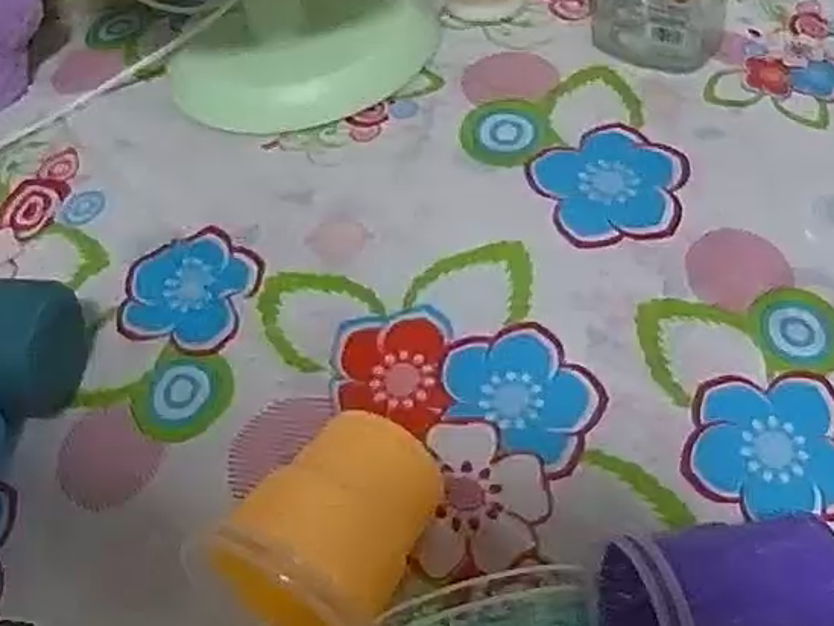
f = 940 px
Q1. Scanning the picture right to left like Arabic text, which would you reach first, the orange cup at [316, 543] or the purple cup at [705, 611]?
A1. The purple cup.

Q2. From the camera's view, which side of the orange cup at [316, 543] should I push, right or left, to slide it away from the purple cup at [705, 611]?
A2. Right.

